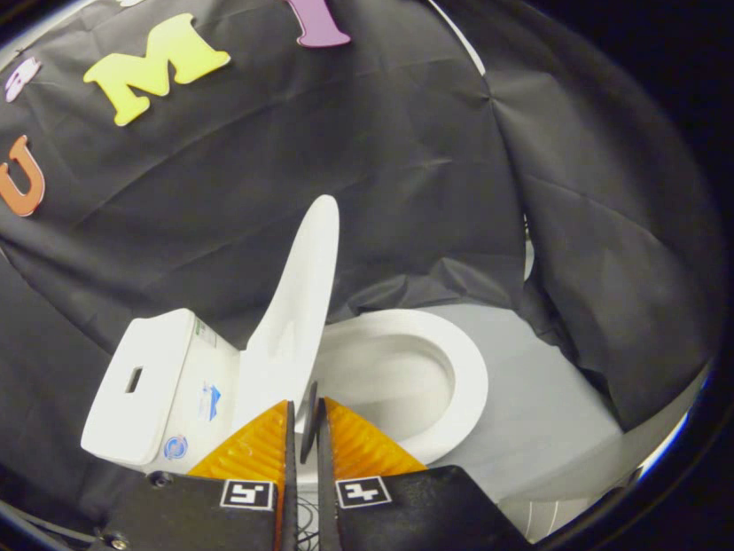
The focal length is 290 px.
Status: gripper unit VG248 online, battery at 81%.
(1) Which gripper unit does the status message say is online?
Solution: VG248
(2) What is the depth value of pixel 244,304, in cm?
Solution: It's about 113.1cm away.
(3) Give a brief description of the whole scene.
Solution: A white toilet with its lid raised stands in front of a black fabric backdrop decorated with colourful letters. A gripper with orange ridged fingers and black-and-white square markers reaches in from the bottom of the view.
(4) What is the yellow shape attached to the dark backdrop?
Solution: A letter M
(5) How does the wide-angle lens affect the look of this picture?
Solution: It gives a curved, fisheye-like view with dark edges at the corners.
